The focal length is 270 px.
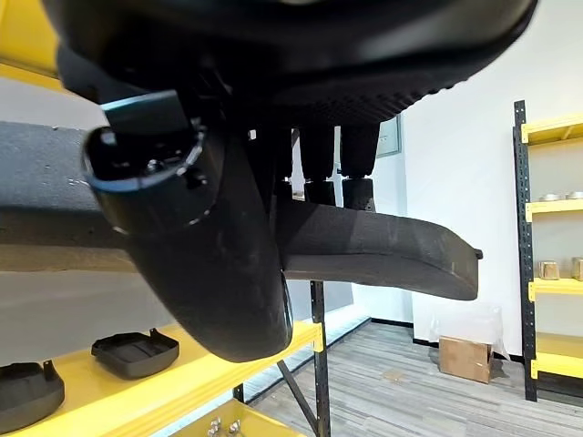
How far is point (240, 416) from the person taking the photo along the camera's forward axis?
1089mm

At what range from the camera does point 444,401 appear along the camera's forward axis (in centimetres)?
151.6

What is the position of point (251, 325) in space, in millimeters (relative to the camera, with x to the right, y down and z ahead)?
(-11, 28, 77)

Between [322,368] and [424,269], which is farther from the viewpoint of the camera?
[322,368]

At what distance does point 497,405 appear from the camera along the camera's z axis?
4.697 ft

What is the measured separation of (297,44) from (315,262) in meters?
0.058

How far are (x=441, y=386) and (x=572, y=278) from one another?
953 mm

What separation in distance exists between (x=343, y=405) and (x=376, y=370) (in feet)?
1.406

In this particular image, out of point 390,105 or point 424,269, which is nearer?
point 390,105

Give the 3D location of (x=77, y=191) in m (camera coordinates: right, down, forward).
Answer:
(-0.051, -0.009, 0.066)

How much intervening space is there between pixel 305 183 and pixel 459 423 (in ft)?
5.747

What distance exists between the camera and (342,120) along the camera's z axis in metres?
0.072

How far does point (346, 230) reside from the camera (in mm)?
88

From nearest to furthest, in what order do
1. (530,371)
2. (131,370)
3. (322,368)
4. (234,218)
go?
(234,218), (131,370), (322,368), (530,371)

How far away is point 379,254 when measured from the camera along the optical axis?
0.086 metres

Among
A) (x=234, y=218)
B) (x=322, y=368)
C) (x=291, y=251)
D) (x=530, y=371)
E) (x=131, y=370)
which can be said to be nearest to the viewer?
(x=234, y=218)

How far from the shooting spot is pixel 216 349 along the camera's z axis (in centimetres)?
8.3

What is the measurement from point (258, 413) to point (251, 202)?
1284 mm

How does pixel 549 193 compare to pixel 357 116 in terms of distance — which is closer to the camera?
pixel 357 116

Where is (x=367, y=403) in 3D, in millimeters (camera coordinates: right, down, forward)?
(434, 998, 1550)

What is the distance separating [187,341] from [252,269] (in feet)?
2.773

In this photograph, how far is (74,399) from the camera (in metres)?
0.553

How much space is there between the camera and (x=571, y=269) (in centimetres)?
151.6
